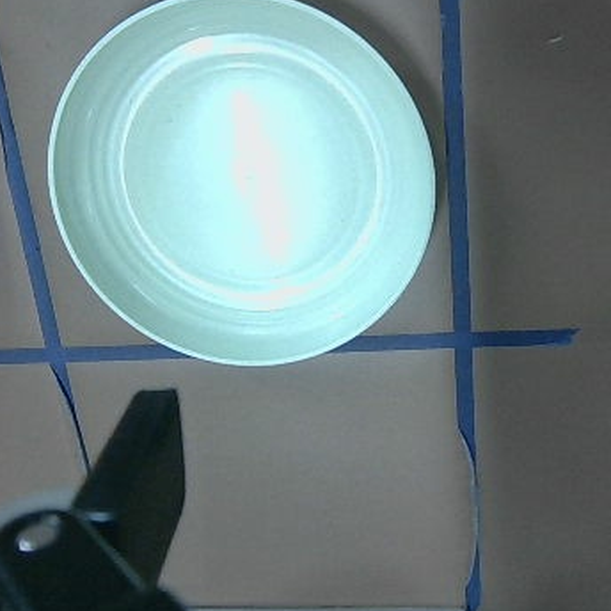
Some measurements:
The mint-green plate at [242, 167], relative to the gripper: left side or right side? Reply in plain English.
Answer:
My answer: left.
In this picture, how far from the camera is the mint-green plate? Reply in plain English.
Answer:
Looks like 0.433 m.
